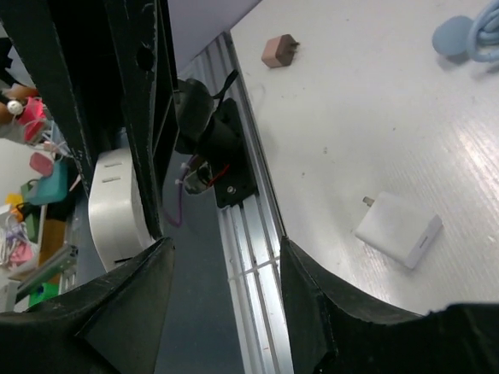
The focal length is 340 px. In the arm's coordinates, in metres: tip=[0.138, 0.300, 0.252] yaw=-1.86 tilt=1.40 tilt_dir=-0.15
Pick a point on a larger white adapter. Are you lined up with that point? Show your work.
Larger white adapter: at (121, 235)
Spot straight below the gripper: (396, 312)
Offset right in the picture ≈ -0.014 m
Offset up in the picture ≈ -0.004 m
Picture right, in the arm's axes = (cos(yaw), sin(yaw)) = (cos(-1.86), sin(-1.86)) = (-0.285, -0.958)
Picture up, in the arm's axes = (-sin(yaw), cos(yaw)) = (0.958, -0.285)
Move = offset right × picture right + offset up × picture up = -0.014 × (-0.285, -0.958) + (-0.004) × (0.958, -0.285) = (0.000, 0.015) m
Goal = tip + move = (0.138, 0.300) + (0.000, 0.015) = (0.138, 0.315) m
Length of the move = √(0.000² + 0.015²) = 0.015 m
Lined up (within 0.02 m)? 0.015 < 0.02, so yes
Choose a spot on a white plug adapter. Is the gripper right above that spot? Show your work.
White plug adapter: at (398, 228)
Spot straight below the gripper: (396, 312)
Offset right in the picture ≈ 0.025 m
Offset up in the picture ≈ 0.070 m
Picture right, in the arm's axes = (cos(yaw), sin(yaw)) = (cos(-1.86), sin(-1.86)) = (-0.285, -0.958)
Picture up, in the arm's axes = (-sin(yaw), cos(yaw)) = (0.958, -0.285)
Move = offset right × picture right + offset up × picture up = 0.025 × (-0.285, -0.958) + 0.070 × (0.958, -0.285) = (0.060, -0.044) m
Goal = tip + move = (0.138, 0.300) + (0.060, -0.044) = (0.198, 0.256) m
Length of the move = √(0.060² + (-0.044)²) = 0.074 m
Lined up (within 0.02 m)? 0.074 ≥ 0.02, so no
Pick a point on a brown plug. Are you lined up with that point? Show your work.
Brown plug: at (278, 53)
Spot straight below the gripper: (396, 312)
Offset right in the picture ≈ -0.086 m
Offset up in the picture ≈ 0.391 m
Picture right, in the arm's axes = (cos(yaw), sin(yaw)) = (cos(-1.86), sin(-1.86)) = (-0.285, -0.958)
Picture up, in the arm's axes = (-sin(yaw), cos(yaw)) = (0.958, -0.285)
Move = offset right × picture right + offset up × picture up = -0.086 × (-0.285, -0.958) + 0.391 × (0.958, -0.285) = (0.399, -0.029) m
Goal = tip + move = (0.138, 0.300) + (0.399, -0.029) = (0.537, 0.271) m
Length of the move = √(0.399² + (-0.029)²) = 0.400 m
Lined up (within 0.02 m)? 0.400 ≥ 0.02, so no
